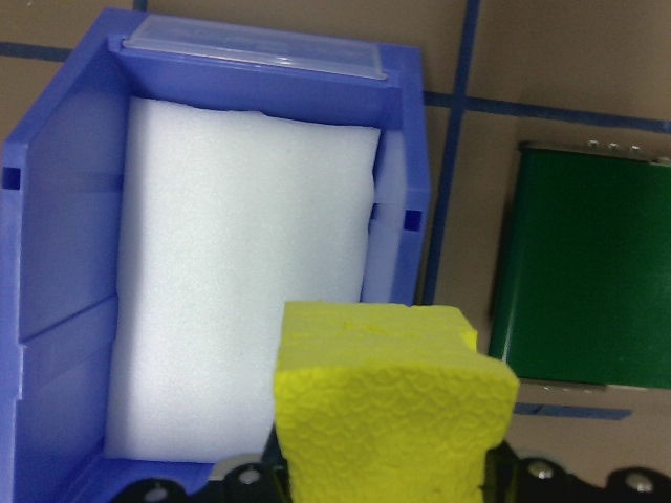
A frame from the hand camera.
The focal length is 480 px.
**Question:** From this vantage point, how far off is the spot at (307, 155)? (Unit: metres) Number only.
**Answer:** 0.330

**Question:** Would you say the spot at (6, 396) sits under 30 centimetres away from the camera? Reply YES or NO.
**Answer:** YES.

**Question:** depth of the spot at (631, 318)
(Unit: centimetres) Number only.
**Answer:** 31.6

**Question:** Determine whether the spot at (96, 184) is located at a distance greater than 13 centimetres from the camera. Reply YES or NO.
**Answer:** YES.

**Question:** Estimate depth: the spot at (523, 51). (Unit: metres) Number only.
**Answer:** 0.355

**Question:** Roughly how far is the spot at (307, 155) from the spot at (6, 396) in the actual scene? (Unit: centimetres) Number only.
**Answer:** 21.8

